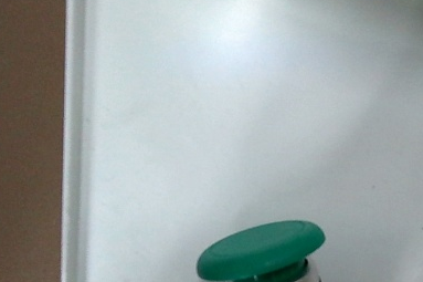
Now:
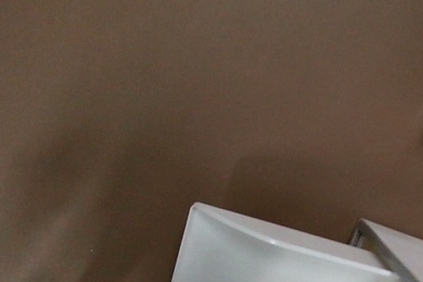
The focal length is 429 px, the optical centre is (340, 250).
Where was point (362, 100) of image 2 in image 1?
out of view
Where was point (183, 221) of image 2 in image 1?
hidden
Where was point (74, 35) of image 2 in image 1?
out of view
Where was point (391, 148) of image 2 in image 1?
out of view
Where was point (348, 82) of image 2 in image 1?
out of view
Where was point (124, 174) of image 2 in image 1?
out of view
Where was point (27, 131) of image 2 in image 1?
out of view
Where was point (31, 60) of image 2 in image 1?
out of view
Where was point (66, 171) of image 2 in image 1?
out of view
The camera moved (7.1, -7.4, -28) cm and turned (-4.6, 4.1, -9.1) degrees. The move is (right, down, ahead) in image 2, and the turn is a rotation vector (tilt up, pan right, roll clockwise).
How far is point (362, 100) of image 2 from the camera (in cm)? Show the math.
Same point in image 1: out of view, so can't triangulate
Depth by eye ≈ 46.7 cm
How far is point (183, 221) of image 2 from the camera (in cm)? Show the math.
Same point in image 1: hidden, so can't triangulate
Depth by eye ≈ 48.2 cm
